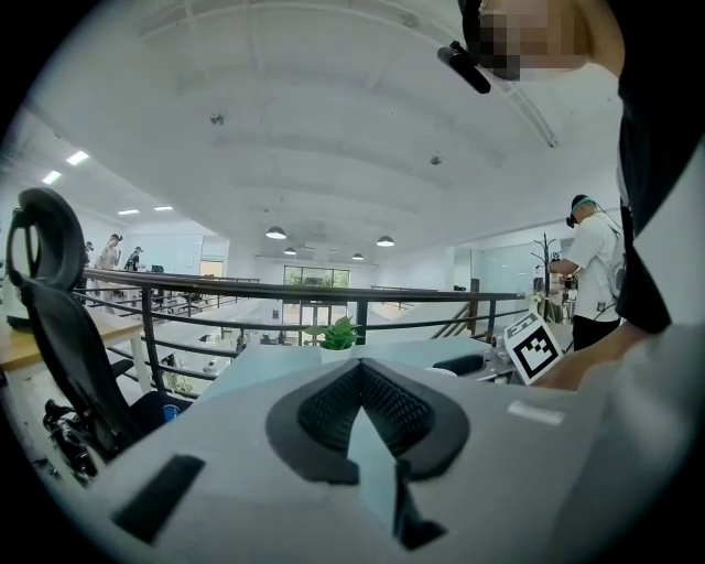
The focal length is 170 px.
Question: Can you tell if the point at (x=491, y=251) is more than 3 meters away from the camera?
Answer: Yes.

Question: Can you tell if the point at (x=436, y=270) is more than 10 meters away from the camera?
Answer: No.

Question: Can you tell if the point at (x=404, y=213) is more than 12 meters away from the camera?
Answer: No.

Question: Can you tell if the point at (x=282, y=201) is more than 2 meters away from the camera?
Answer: Yes.

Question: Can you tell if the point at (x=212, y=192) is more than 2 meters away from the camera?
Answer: Yes.

